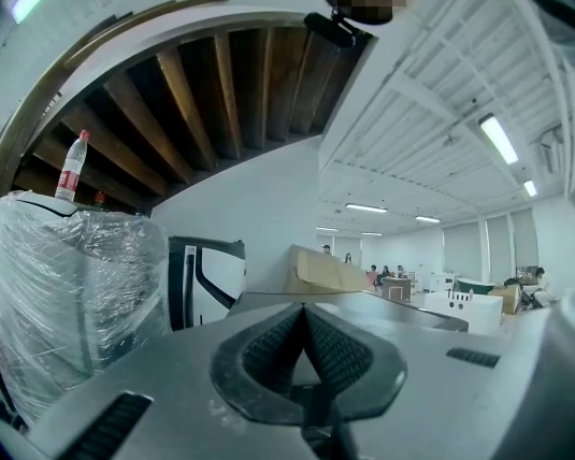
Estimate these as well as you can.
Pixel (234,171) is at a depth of 1.5m.
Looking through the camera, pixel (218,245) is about 1.0m away.
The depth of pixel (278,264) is 1.5m.
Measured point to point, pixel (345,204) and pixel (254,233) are 2.9m apart.
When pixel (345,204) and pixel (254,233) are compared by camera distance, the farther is pixel (345,204).
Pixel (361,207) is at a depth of 3.7m.
